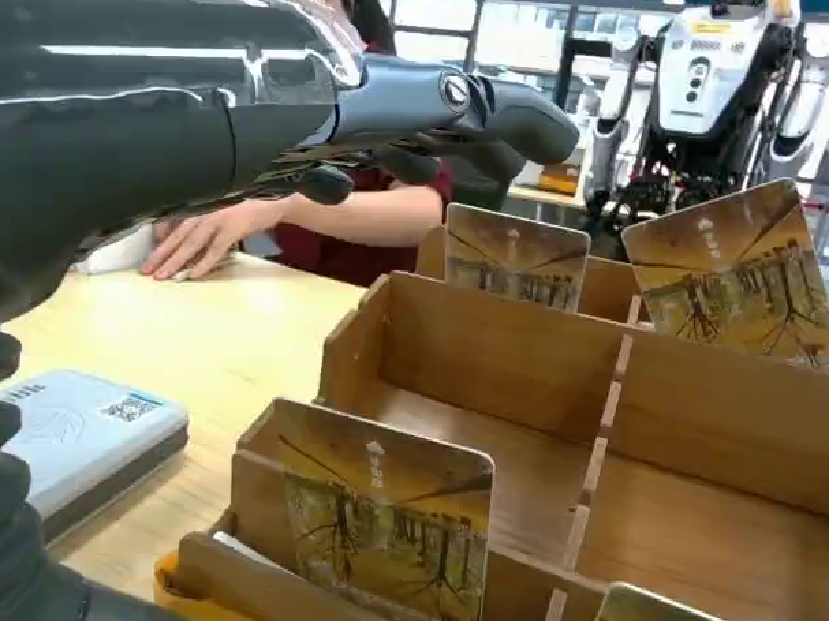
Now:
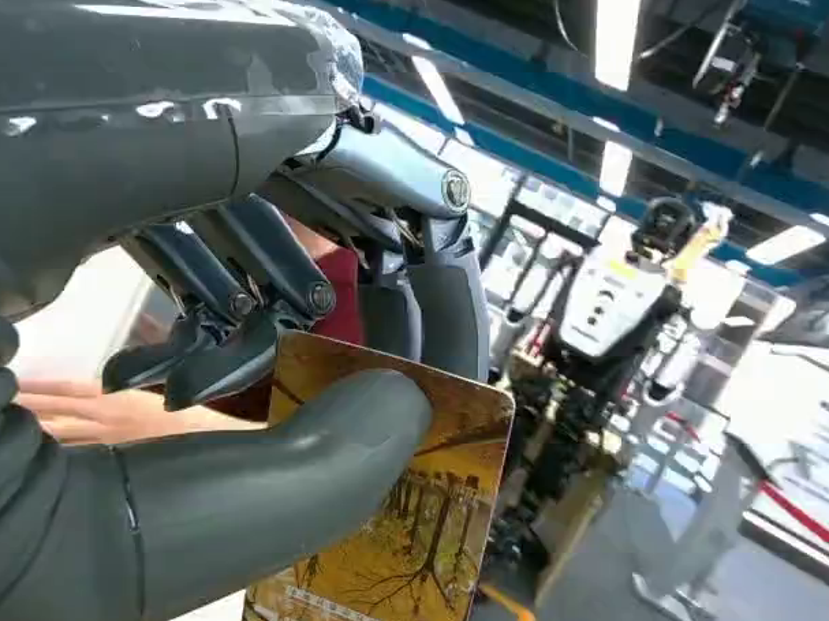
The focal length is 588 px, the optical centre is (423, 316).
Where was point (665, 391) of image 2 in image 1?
[795, 141]
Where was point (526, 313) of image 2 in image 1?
[616, 118]
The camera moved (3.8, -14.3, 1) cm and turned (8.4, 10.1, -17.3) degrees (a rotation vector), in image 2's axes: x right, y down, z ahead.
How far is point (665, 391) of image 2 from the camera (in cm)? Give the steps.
Same point in image 1: (795, 141)
Lens distortion: small
Corrected for the turn = (795, 141) rotated by (-8.4, -10.1, 17.3) degrees = (677, 332)
Parallax in y = 332 - 391 = -59 px
Pixels from centre = 332 - 316 = 16 px
Depth = (focal length × move down - pixels from centre × move ahead) / parallax = (588 × (-14.3) - 16 × 1) / (-59) = (-8408.4 - 16) / (-59) = -8424.4 / (-59) = 142.8 cm
